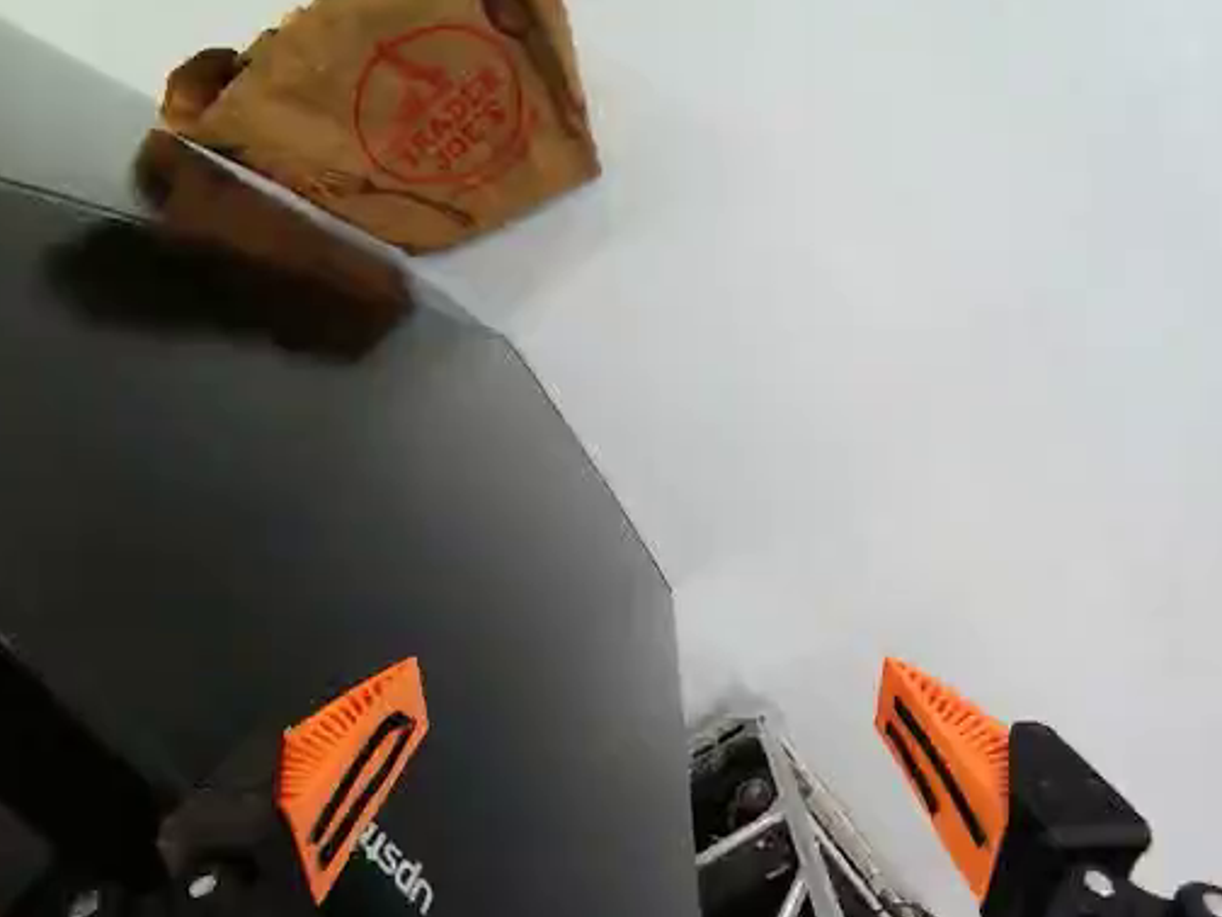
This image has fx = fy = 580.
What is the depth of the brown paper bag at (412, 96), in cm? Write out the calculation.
True size: about 34.3 cm
Edges: (245, 164), (569, 34)
Apparent size = sqrt((569 - 245)^2 + (164 - 34)^2) = 349 px
Depth = focal length * true size / apparent size = 580 * 34.3 / 349 = 57.0 cm
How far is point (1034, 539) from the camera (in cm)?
92.6
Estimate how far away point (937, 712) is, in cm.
14.7
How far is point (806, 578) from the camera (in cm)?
94.3
